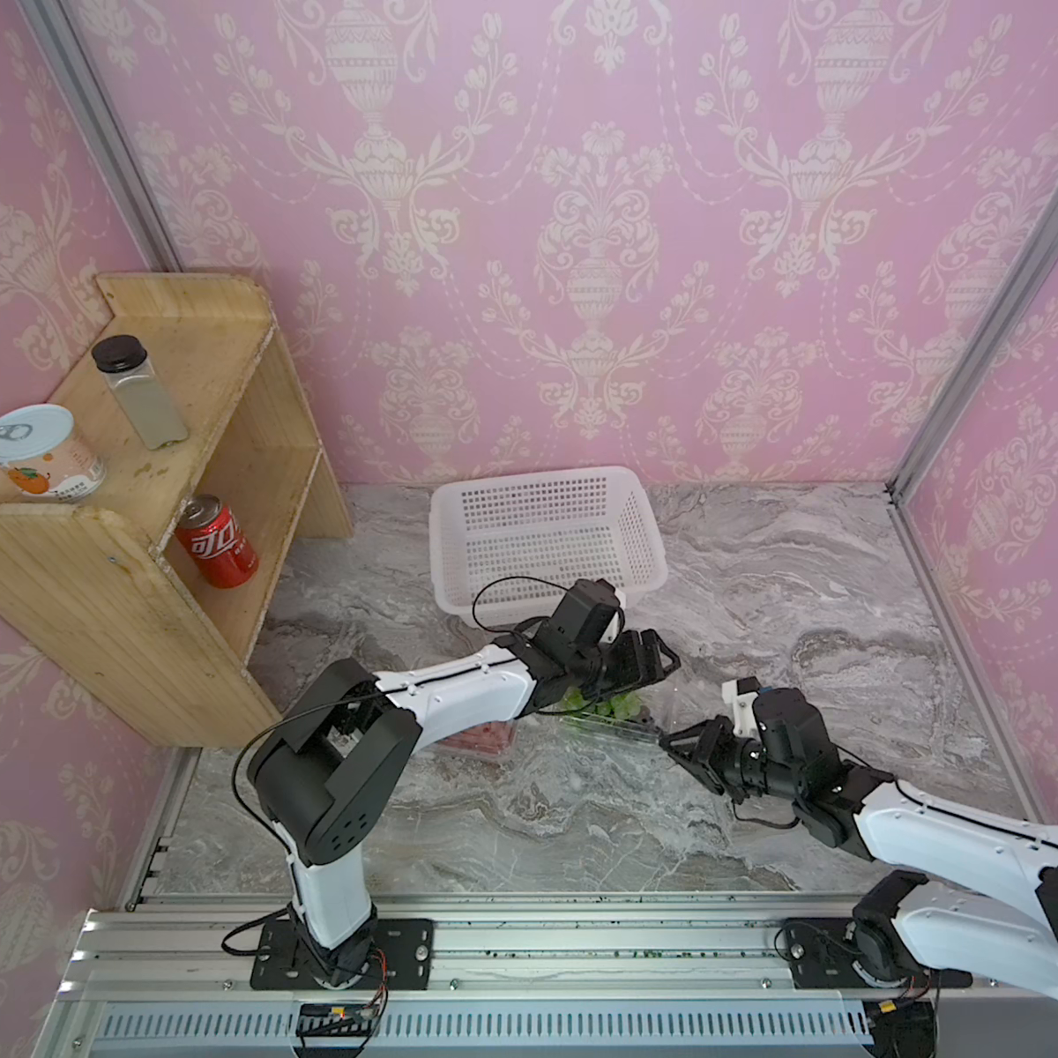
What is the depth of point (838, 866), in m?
0.818
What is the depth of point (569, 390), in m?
1.096
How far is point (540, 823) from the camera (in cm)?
85.0
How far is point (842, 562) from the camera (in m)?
1.122
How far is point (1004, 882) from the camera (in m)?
0.494
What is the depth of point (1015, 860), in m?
0.481
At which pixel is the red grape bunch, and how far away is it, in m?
(493, 736), 0.859 m
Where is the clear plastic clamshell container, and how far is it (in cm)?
(488, 729), 86.5 cm
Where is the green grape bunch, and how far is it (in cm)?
(623, 707), 89.4 cm
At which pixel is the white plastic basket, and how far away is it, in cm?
(500, 546), 113.7 cm
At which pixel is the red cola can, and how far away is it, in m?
(226, 557), 0.773 m
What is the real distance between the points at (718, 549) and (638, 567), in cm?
17.2
